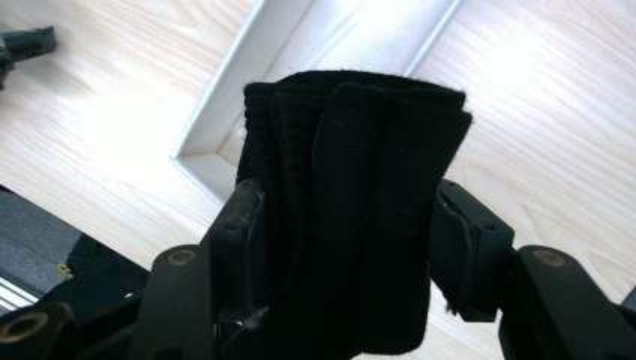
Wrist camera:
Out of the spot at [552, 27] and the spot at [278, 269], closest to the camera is the spot at [278, 269].
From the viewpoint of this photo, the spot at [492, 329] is 33.5 cm away.
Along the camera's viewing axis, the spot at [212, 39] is 30.6 cm out.
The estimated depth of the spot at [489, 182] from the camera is 31.4 cm.
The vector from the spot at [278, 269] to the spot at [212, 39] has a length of 27.9 cm.
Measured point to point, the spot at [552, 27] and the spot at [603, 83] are 7.1 cm apart.
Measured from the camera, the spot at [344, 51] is 29.4 cm away.
